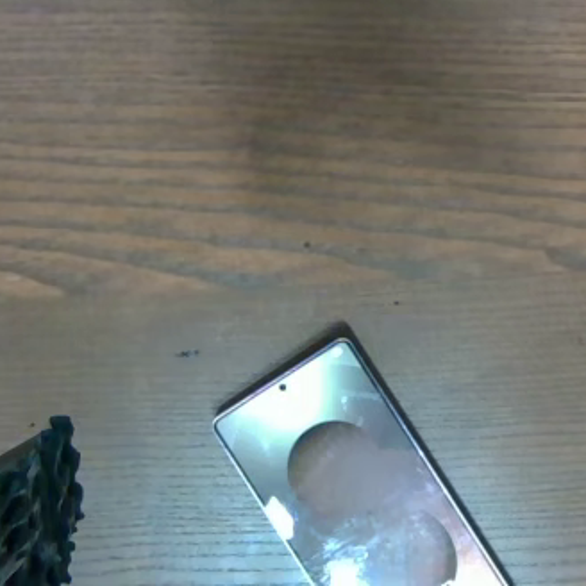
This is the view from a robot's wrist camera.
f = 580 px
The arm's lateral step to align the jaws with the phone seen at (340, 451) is 0.9 cm to the left.
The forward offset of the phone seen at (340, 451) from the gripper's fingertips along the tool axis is 13.8 cm.
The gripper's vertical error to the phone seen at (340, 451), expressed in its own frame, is 12.8 cm down.
